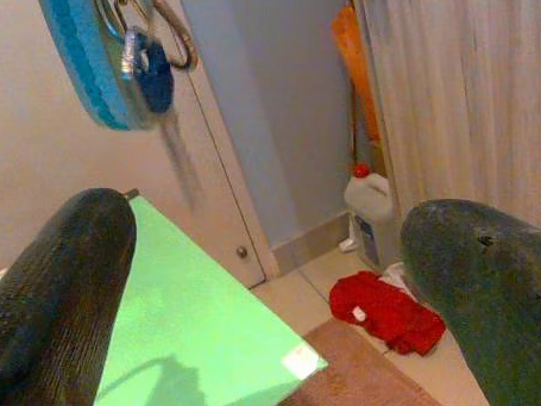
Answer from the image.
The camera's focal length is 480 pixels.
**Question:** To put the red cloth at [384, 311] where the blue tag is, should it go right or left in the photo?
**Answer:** left

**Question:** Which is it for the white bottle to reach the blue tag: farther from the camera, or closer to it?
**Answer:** closer

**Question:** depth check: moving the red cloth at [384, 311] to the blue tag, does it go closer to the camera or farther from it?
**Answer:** closer

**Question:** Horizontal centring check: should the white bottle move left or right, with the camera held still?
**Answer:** left

